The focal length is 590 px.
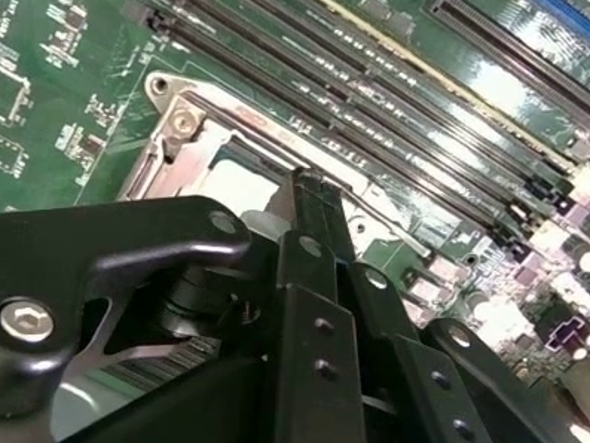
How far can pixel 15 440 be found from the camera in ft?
0.223

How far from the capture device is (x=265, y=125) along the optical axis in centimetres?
19.5

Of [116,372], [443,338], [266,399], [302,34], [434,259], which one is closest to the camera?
[266,399]

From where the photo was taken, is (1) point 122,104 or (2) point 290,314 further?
(1) point 122,104

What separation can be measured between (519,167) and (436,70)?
4.4cm

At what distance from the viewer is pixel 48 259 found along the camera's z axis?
0.083 m

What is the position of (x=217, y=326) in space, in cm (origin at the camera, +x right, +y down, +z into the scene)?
(-1.5, 2.1, 11.4)

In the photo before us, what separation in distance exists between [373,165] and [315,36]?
0.154 ft

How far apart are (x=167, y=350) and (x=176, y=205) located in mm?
28

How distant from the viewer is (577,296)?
226 millimetres

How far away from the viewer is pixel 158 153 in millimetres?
193

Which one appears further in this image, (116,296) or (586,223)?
(586,223)

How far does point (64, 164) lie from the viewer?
0.653 ft

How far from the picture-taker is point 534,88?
19.3cm

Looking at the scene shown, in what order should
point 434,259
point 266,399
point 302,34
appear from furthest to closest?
point 434,259
point 302,34
point 266,399

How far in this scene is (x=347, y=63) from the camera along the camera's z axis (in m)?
0.187

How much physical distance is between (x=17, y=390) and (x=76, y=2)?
0.481 feet

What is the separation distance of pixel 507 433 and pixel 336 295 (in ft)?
0.127

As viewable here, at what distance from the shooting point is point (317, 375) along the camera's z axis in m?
0.083

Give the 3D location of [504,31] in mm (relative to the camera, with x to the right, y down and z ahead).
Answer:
(62, -56, 179)

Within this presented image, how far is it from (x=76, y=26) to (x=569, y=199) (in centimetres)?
16.6

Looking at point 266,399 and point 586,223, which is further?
point 586,223

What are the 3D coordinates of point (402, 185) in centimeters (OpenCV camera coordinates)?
(3.6, -1.2, 20.5)
